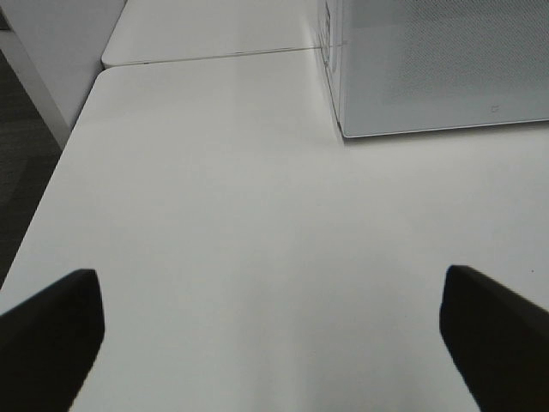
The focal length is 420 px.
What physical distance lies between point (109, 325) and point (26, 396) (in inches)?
13.02

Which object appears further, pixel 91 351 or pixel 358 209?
pixel 358 209

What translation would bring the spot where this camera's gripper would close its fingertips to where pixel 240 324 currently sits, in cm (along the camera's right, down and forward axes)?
(-2.9, 9.0, 25.8)

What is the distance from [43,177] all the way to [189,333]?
4.282ft

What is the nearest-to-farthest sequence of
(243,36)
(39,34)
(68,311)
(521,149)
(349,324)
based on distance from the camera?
(68,311)
(349,324)
(521,149)
(39,34)
(243,36)

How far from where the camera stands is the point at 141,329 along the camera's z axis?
0.384m

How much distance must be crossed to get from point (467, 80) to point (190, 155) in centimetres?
33.5

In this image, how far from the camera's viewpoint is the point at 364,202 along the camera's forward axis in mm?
461

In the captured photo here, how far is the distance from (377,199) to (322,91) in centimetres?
21.4

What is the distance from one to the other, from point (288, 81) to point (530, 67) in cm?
31.0

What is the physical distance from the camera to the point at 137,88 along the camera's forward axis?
2.148 ft

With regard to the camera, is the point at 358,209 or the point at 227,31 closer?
the point at 358,209

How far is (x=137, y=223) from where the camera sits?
18.51 inches

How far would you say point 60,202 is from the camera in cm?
50.3

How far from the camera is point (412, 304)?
1.239 feet

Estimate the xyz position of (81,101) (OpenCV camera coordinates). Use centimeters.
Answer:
(-28.9, -12.9, 64.3)

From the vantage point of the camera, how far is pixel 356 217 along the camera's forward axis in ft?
1.473

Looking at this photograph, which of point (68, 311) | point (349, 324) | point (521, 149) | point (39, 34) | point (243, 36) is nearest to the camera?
point (68, 311)

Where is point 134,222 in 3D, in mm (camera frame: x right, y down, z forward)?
(-154, 39, 471)

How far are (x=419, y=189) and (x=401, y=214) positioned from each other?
4.3 cm

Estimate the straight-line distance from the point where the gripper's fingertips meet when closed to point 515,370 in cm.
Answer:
6.0

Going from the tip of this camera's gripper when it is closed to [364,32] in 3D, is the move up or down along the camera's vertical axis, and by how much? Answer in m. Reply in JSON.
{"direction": "up", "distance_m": 0.183}

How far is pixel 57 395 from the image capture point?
0.098 metres

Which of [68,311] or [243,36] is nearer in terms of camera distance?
[68,311]

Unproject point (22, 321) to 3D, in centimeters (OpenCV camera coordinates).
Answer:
(-5.1, 2.7, 8.7)

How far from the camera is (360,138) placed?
0.532 metres

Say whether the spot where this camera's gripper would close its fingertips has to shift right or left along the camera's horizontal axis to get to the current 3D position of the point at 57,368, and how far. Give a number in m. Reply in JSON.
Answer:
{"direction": "left", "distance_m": 0.049}
